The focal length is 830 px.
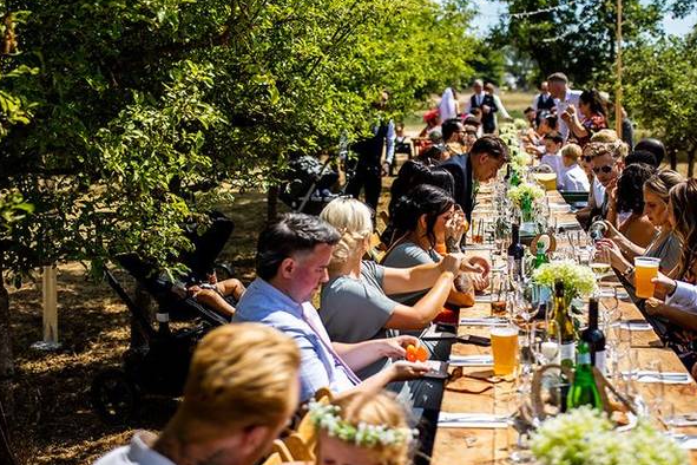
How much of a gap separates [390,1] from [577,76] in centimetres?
2844

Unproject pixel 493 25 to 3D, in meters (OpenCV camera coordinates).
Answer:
(6.03, -8.59, 34.11)

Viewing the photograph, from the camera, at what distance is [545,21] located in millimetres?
32701

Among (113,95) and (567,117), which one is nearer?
(113,95)

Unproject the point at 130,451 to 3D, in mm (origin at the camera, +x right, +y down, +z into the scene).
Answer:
(-563, 564, 2170)

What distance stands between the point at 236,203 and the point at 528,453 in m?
14.7

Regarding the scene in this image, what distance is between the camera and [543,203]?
730 cm

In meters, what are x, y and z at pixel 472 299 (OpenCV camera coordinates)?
(0.79, 0.42, 5.25)

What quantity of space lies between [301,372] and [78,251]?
1.42 m

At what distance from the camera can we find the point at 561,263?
400 centimetres

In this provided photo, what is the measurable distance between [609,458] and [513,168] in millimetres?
6966

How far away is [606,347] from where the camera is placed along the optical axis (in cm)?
351

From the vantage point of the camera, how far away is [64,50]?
4.19 meters

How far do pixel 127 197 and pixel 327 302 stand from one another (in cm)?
119

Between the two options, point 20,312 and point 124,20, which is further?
point 20,312

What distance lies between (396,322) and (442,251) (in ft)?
5.25

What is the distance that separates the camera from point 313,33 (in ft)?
18.2

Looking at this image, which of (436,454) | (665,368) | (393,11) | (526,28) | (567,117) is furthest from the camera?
(526,28)

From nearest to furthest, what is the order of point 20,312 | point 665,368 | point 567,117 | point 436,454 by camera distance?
point 436,454, point 665,368, point 20,312, point 567,117

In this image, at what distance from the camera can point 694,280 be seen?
5.15 metres

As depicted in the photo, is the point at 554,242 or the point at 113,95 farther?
the point at 554,242

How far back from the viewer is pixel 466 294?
17.2ft

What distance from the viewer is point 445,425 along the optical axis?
3.34 metres
